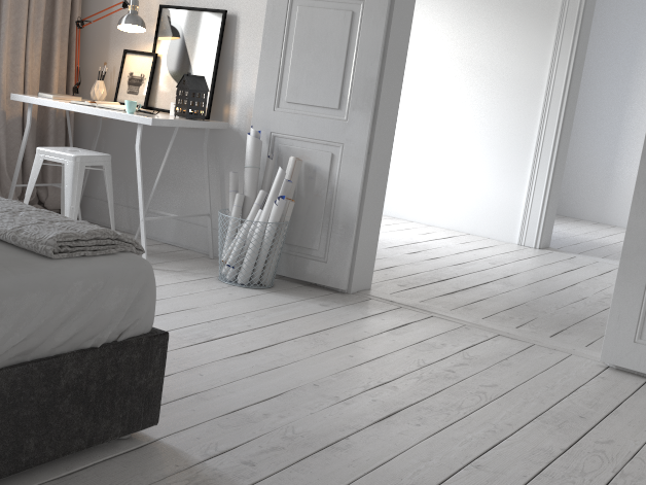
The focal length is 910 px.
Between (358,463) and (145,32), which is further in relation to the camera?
(145,32)

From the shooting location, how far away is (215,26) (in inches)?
200

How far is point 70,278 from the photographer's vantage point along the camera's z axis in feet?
7.27

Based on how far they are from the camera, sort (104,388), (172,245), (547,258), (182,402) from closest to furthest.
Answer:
1. (104,388)
2. (182,402)
3. (172,245)
4. (547,258)

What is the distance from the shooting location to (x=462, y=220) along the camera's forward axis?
772 cm

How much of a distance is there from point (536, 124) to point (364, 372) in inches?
172

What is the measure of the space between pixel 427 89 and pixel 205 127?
331 centimetres

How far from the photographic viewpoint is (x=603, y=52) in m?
9.76

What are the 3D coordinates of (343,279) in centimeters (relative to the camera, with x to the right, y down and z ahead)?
(10, 19, 477)

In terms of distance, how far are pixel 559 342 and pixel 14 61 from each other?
134 inches

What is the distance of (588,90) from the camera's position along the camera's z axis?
9.86 metres

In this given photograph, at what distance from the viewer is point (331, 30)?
183 inches

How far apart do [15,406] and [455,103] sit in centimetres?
605

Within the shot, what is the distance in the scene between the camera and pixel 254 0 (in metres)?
5.00

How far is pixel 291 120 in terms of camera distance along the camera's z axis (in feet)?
15.7

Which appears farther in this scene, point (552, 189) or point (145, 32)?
point (552, 189)

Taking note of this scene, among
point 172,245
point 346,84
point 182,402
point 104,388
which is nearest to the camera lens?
point 104,388

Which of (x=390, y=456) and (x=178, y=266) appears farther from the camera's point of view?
(x=178, y=266)

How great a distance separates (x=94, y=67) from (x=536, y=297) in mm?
3048

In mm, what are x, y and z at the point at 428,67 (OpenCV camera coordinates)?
(884, -1475, 7777)

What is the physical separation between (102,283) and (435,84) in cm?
583

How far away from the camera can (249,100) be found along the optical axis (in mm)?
5063

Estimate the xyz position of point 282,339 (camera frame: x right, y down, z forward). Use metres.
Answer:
(-0.17, 0.40, 3.80)
